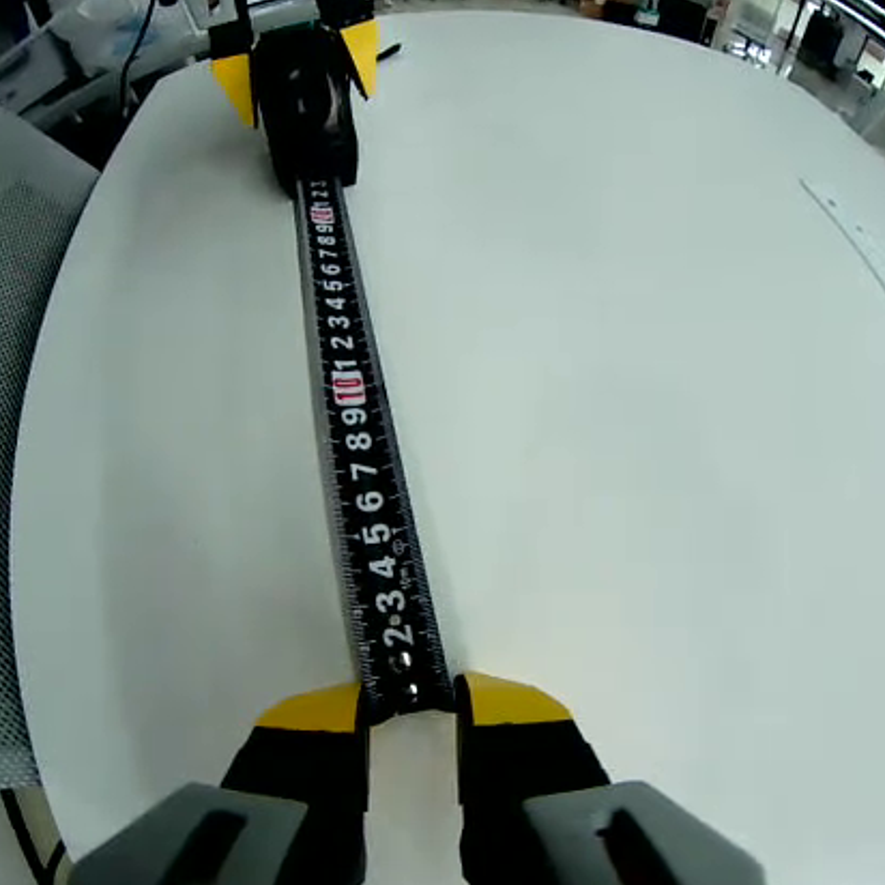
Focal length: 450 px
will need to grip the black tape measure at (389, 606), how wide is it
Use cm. 2.3 cm
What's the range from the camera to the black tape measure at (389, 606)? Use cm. 12.1 cm
